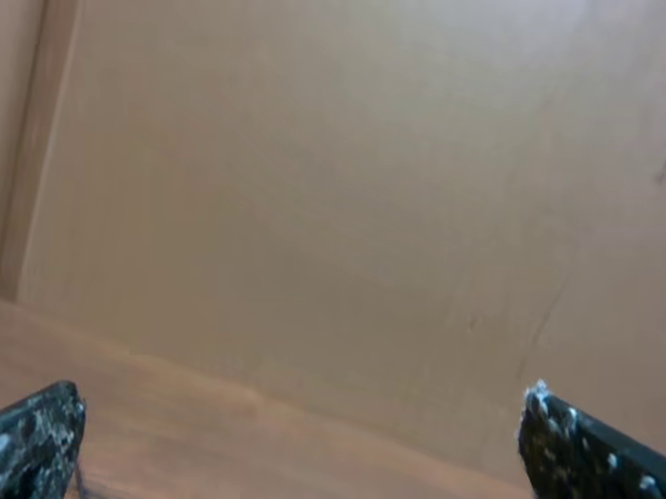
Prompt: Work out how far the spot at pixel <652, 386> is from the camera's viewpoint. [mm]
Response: 715 mm

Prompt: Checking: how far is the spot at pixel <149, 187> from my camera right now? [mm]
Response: 678 mm

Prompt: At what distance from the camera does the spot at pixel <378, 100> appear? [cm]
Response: 64 cm

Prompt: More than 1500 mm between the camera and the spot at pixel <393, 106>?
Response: no

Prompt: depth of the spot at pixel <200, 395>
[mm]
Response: 651 mm

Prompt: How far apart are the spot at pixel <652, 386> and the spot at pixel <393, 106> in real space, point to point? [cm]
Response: 58 cm

